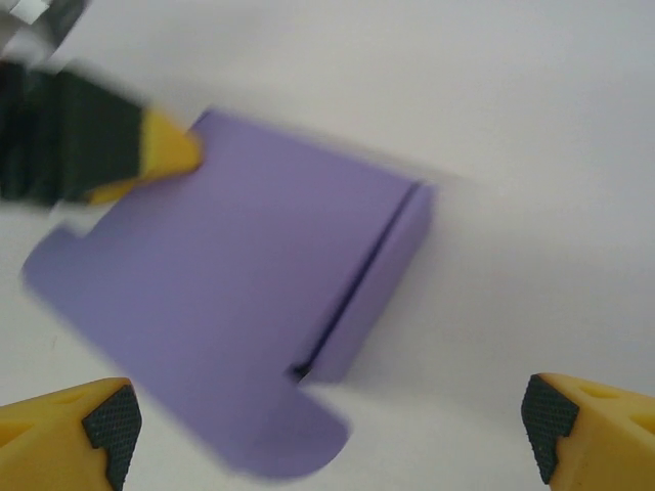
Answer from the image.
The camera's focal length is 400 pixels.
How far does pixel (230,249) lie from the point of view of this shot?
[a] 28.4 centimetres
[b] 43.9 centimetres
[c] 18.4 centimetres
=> [c]
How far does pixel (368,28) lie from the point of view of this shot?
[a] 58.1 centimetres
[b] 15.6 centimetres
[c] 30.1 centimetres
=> [c]
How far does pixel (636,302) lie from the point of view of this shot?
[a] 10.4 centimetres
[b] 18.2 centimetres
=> [b]
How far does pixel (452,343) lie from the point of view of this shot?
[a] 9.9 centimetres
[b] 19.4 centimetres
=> [b]
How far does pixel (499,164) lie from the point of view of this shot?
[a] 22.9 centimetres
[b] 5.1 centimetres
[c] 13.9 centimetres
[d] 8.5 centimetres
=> [a]
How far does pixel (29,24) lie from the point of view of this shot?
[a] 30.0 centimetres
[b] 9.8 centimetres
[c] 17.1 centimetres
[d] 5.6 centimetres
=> [c]
